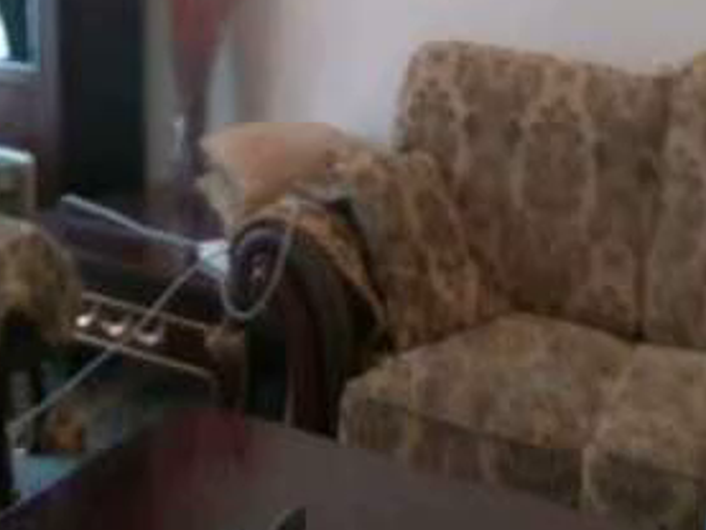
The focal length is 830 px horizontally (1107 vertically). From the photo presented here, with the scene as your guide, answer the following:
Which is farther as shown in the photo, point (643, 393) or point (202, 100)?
point (202, 100)

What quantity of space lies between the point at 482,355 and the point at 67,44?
1723mm

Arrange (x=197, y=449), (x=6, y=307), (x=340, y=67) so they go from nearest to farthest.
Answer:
(x=197, y=449)
(x=6, y=307)
(x=340, y=67)

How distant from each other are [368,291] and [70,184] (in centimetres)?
145.4

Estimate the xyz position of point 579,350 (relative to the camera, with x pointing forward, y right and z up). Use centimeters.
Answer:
(195.4, 54.7, -15.4)

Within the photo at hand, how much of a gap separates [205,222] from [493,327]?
3.476 ft

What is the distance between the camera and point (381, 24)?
8.910ft

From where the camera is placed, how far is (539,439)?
5.335ft

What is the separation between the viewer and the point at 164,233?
2.56 m

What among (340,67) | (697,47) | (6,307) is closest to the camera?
(6,307)

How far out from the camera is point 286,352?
6.314ft

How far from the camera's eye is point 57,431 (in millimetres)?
1793

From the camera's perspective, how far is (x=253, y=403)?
82.65 inches

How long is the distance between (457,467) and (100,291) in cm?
107.5

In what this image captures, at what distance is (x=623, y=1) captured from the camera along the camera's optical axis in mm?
2347

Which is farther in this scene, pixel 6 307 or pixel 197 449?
pixel 6 307

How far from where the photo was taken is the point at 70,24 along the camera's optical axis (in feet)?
9.37

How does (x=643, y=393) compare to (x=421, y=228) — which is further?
(x=421, y=228)

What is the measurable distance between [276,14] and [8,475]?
157.8 cm

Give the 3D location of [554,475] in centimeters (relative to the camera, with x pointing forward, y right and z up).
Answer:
(160.8, 39.8, -31.2)

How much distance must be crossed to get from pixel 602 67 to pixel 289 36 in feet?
3.77

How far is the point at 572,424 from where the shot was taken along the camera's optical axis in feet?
5.38

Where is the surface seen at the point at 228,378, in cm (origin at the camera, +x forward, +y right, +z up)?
(212.3, -30.5, -21.2)
